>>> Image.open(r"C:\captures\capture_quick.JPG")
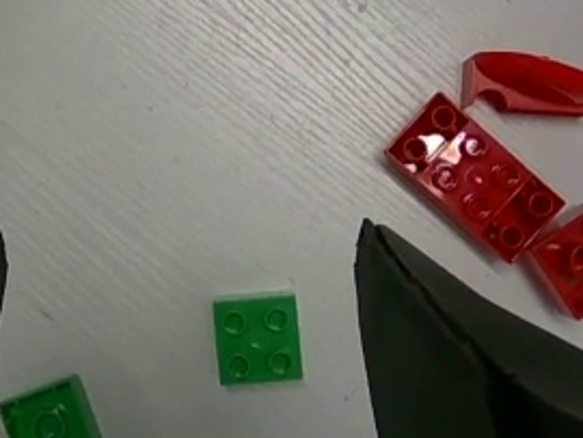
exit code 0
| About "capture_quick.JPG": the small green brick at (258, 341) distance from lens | 12.7 inches |
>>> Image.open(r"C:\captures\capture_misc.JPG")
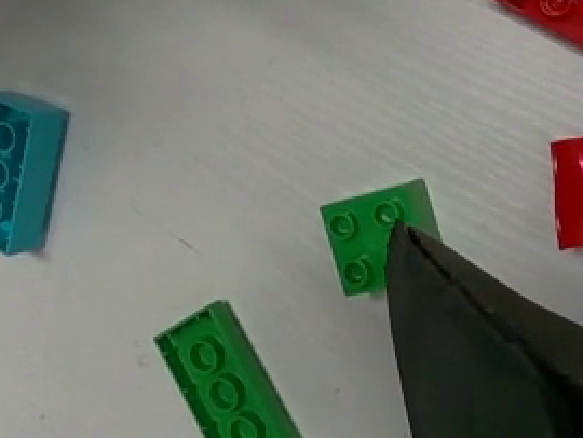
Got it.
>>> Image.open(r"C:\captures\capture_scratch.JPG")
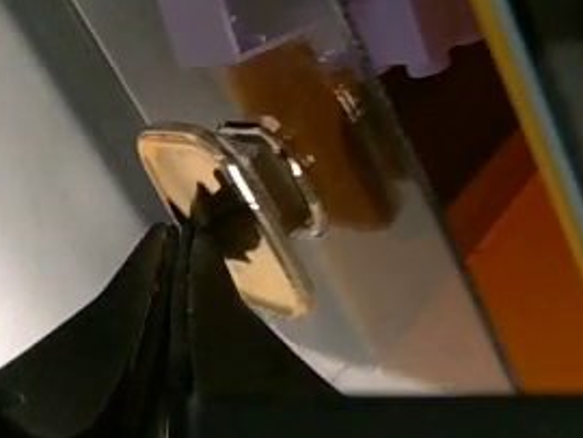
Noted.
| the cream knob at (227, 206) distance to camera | 5.9 inches |
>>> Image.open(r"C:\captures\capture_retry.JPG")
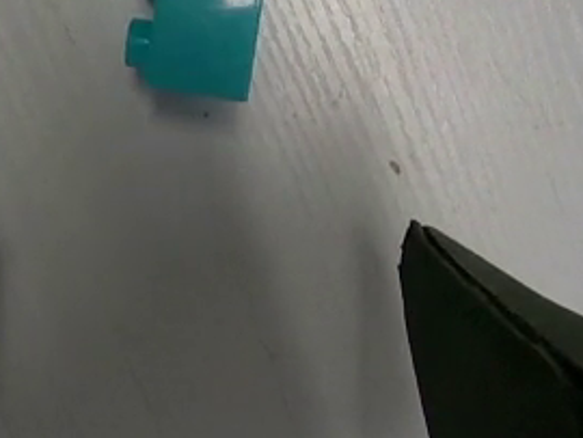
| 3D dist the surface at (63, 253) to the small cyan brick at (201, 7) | 2.7 inches |
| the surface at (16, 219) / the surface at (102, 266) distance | 0.9 inches |
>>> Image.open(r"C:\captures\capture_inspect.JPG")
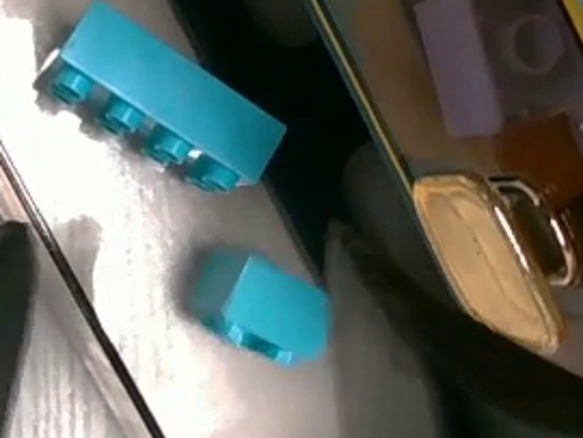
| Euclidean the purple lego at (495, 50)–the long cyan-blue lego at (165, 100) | 3.8 inches |
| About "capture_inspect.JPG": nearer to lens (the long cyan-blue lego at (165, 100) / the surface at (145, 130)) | The long cyan-blue lego at (165, 100) |
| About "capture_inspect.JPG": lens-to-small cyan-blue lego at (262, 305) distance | 9.9 inches |
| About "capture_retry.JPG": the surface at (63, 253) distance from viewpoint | 7.2 inches |
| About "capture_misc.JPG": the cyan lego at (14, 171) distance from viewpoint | 13.7 inches |
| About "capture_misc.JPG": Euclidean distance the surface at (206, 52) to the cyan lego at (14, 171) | 3.9 inches |
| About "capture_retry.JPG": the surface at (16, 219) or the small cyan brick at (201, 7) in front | The small cyan brick at (201, 7) |
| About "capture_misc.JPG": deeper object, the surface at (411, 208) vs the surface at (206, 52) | The surface at (206, 52) |
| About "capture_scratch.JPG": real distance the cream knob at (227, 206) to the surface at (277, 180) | 0.4 inches |
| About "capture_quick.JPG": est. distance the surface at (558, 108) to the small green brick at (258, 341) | 5.7 inches |
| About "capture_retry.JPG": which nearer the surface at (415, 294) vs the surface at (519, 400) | The surface at (519, 400) |
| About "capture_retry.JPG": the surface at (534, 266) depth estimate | 7.7 inches |
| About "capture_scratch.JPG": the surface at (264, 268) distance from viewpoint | 6.0 inches |
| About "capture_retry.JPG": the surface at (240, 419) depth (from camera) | 7.7 inches |
